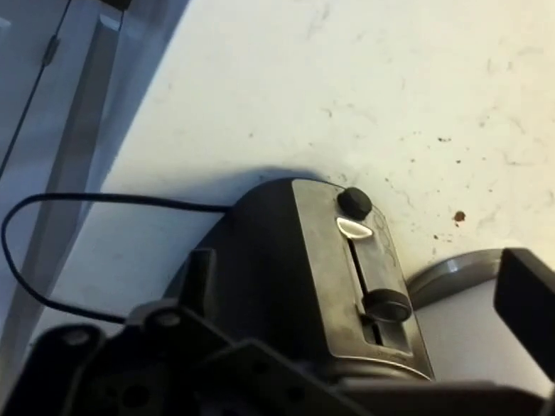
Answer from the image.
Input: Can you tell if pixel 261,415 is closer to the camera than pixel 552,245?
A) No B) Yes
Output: B) Yes
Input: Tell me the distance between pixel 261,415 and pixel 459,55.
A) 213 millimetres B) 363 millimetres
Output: B) 363 millimetres
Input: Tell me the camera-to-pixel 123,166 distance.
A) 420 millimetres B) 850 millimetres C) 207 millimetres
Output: A) 420 millimetres
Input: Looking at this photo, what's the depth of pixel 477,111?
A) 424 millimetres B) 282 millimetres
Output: A) 424 millimetres
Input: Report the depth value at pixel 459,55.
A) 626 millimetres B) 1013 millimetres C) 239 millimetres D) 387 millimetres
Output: D) 387 millimetres
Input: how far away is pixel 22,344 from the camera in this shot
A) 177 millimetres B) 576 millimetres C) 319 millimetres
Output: B) 576 millimetres
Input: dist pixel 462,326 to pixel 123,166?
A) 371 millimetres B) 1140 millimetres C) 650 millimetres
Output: A) 371 millimetres
